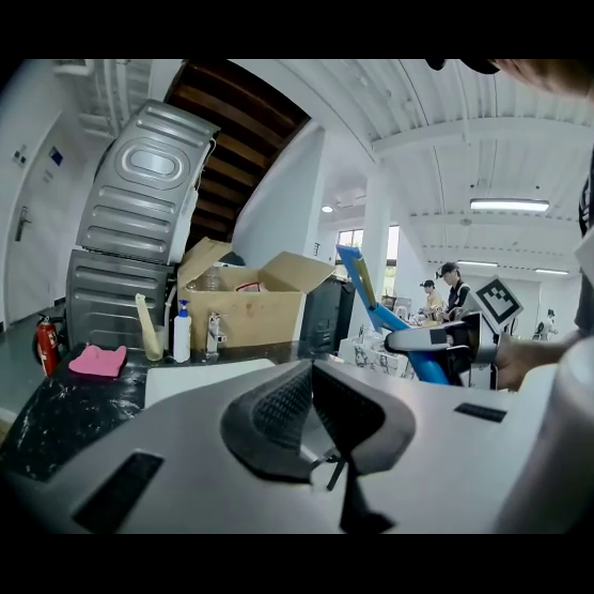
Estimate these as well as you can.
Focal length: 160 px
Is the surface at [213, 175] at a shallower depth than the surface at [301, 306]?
No.
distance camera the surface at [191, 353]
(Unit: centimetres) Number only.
53.2
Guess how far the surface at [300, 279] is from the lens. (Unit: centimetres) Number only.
92.8
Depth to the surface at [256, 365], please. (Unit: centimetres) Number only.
58.8
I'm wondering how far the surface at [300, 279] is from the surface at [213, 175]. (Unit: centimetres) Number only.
167.2
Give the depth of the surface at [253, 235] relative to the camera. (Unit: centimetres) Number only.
179.7
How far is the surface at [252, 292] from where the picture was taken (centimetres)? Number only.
65.6
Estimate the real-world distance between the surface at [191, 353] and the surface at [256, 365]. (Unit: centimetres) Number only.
24.6
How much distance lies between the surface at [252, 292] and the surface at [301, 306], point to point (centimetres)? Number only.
53.5
